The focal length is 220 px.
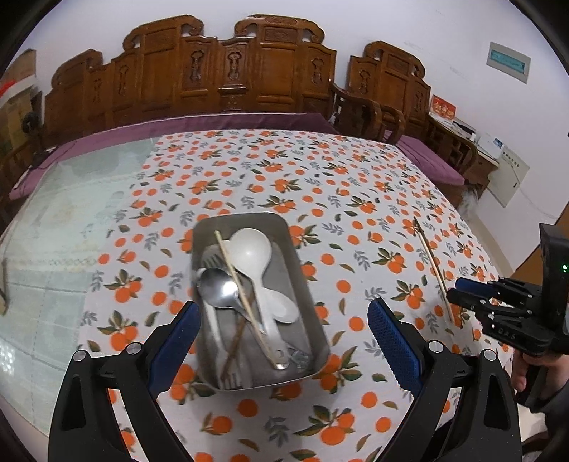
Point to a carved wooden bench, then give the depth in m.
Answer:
(228, 76), 1.002 m

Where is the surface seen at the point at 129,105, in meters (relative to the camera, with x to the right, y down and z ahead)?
(-0.939, -0.780, 0.933)

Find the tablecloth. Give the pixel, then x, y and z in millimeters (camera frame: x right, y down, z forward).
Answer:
(321, 169), at (89, -148, 510)

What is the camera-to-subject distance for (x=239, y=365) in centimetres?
20.2

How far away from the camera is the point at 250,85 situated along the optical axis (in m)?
1.056

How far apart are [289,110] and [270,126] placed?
1.017ft

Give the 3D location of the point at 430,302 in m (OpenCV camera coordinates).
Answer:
(0.236, 0.113, 0.285)

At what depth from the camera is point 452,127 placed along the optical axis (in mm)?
1272

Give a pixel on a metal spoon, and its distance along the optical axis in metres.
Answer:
(217,288), 0.231 metres

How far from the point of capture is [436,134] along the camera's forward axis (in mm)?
1208

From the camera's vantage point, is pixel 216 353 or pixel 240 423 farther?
pixel 216 353

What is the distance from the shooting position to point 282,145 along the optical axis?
0.579 m

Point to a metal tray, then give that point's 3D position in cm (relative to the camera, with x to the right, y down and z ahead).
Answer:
(303, 295), at (2.2, 7.3, 24.4)

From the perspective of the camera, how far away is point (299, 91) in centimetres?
111.8

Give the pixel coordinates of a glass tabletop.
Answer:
(71, 230)

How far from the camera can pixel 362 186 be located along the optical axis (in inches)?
19.06

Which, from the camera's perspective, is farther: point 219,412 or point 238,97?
point 238,97

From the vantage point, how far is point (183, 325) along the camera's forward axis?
0.091 m

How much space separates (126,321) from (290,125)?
1.057 meters

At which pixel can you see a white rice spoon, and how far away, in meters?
(250,252), 0.280 meters

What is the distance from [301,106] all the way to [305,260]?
1.168 m

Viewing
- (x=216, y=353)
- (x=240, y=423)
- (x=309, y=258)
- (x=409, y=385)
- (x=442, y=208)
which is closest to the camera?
(x=409, y=385)

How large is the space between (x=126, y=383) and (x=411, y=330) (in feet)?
0.376
